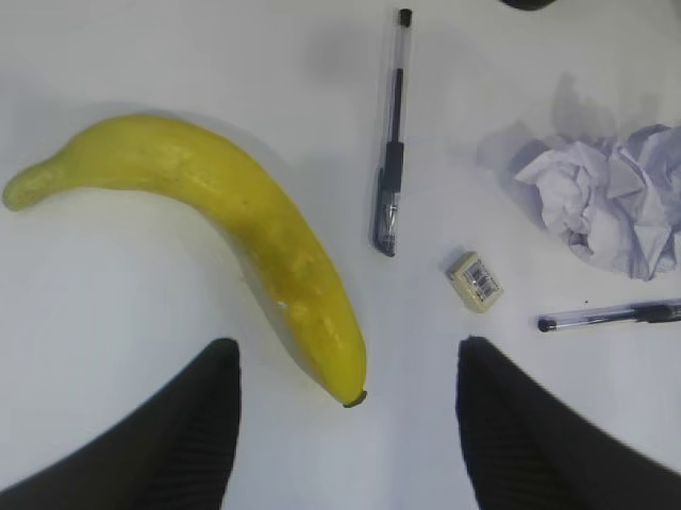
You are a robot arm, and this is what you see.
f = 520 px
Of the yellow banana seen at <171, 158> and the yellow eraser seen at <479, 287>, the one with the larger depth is the yellow eraser.
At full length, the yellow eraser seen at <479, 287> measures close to 1.4 in.
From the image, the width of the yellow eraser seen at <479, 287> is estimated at 0.9 in.
